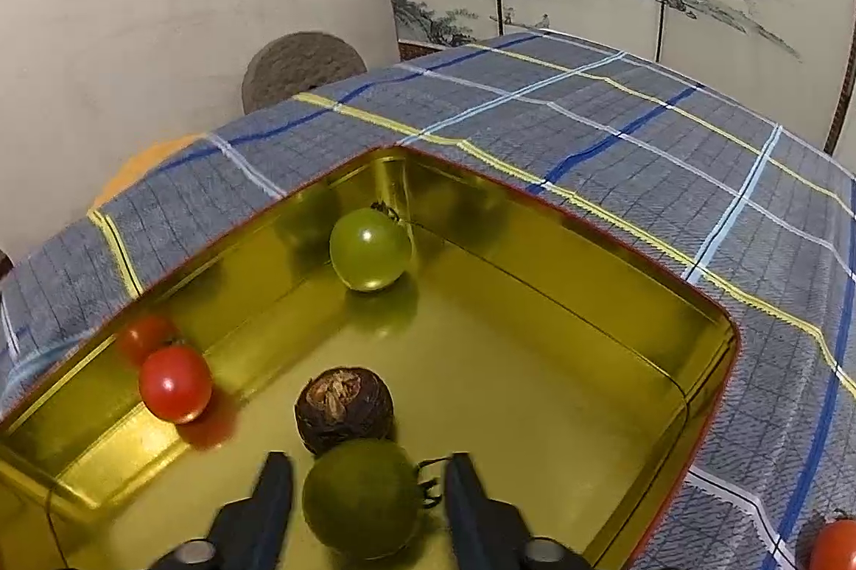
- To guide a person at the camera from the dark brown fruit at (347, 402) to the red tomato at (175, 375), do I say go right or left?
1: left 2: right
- 1
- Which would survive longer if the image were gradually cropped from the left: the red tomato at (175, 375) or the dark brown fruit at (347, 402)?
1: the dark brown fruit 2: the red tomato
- 1
